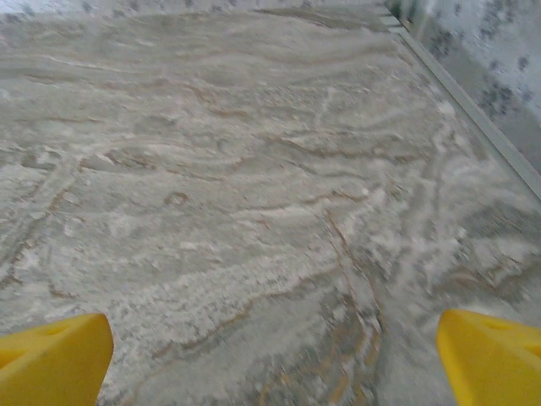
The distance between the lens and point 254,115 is 26 cm.
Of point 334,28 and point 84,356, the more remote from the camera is point 334,28.
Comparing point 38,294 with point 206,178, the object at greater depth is point 206,178.
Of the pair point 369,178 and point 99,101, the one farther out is point 99,101.
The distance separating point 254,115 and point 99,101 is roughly 13 cm.
